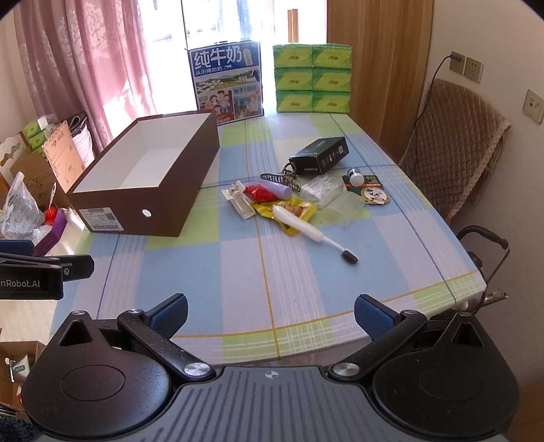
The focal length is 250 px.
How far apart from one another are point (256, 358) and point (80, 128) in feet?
5.459

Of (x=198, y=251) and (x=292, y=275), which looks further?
(x=198, y=251)

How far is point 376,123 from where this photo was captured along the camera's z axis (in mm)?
990

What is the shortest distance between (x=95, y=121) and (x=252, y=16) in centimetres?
143.6

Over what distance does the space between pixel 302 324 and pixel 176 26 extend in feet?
6.221

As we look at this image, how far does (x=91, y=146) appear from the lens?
4.385 ft

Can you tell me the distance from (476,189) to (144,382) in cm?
105.2

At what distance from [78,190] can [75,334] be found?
50.3cm

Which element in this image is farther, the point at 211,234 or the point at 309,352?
the point at 211,234

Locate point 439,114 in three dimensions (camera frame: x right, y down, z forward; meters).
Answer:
(0.669, -0.481, 0.769)

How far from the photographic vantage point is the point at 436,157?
846 mm

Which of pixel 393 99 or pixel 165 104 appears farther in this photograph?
pixel 165 104

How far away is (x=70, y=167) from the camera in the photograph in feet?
3.441

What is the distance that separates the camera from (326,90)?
745 mm

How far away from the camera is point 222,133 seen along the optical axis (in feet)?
2.380

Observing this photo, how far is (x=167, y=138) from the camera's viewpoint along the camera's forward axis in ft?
2.139

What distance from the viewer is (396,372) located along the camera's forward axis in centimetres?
5.1

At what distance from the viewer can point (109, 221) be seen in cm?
43.3

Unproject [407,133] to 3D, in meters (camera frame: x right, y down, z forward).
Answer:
(0.664, -0.495, 1.047)

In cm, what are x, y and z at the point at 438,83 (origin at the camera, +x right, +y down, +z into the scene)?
(66.2, -60.0, 71.0)

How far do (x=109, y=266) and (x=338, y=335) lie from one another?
415mm

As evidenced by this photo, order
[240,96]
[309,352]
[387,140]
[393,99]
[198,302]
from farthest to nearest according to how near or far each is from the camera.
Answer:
1. [387,140]
2. [393,99]
3. [240,96]
4. [198,302]
5. [309,352]

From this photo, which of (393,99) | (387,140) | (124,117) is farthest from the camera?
(124,117)
